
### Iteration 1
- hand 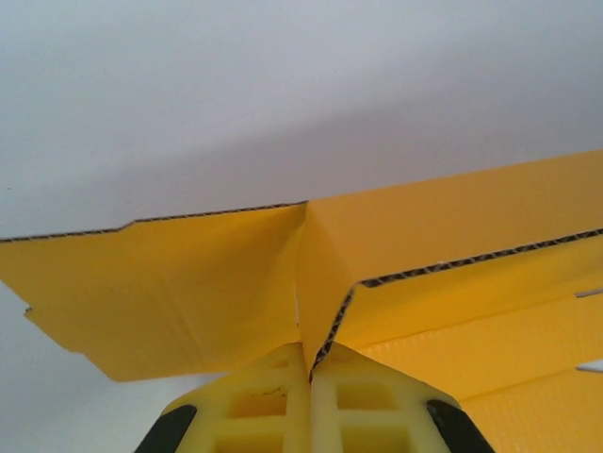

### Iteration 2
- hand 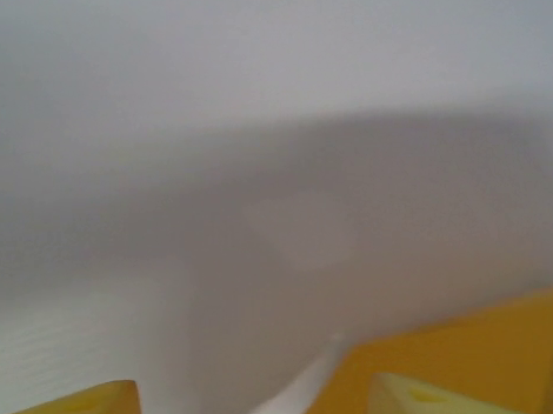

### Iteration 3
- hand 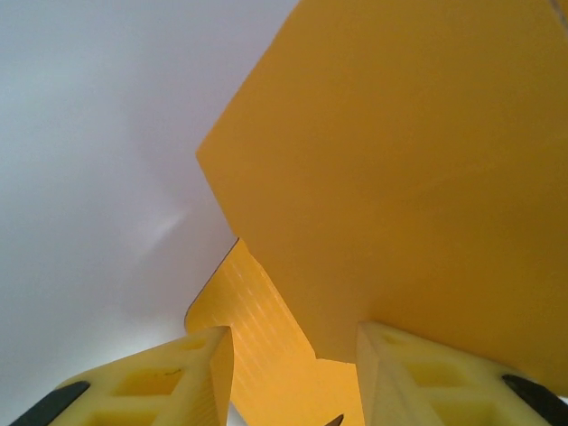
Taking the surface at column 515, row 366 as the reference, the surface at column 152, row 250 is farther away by 9.4 centimetres.
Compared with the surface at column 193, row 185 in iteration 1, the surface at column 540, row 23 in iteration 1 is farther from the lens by 6.3 centimetres.
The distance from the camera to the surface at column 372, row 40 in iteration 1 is 24.2 centimetres.
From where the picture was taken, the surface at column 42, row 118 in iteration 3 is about 15.6 centimetres away.
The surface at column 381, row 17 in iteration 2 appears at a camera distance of 26.0 centimetres.
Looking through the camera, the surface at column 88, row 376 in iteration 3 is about 6.7 centimetres away.
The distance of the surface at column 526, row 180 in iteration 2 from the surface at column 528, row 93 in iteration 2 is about 6.3 centimetres.
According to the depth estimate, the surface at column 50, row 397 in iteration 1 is 16.6 centimetres from the camera.
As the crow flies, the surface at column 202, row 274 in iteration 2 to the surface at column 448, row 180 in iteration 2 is 16.0 centimetres.
